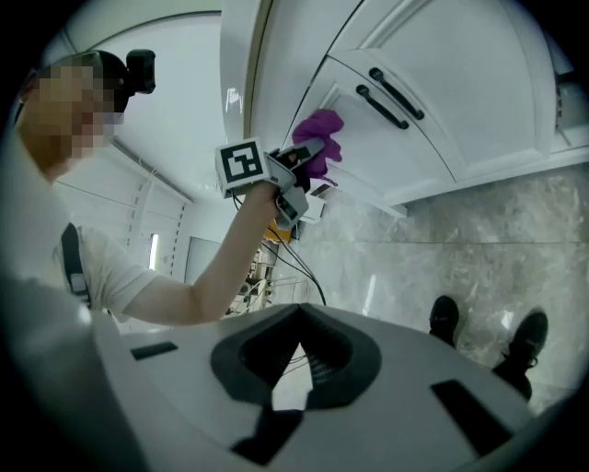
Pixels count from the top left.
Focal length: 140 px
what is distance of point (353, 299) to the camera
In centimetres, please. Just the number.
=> 81.8
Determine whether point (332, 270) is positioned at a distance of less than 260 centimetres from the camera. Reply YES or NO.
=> YES
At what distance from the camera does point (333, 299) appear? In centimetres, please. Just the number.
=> 101.2
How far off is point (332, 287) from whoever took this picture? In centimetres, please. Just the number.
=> 106.6
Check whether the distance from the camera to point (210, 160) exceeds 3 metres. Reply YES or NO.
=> NO
